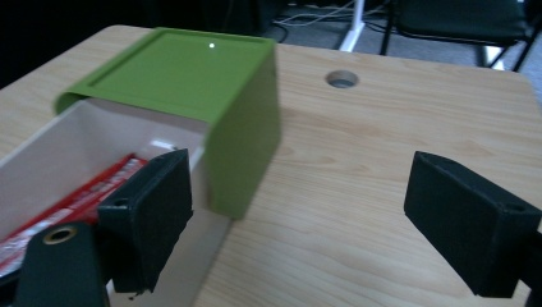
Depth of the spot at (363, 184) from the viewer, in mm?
293 millimetres

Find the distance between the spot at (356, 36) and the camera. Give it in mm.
1745 millimetres

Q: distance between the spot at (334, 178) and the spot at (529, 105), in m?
0.286 metres

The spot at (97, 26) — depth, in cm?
118.2 centimetres

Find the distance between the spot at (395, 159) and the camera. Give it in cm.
31.3 centimetres

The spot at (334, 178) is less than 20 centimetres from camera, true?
no

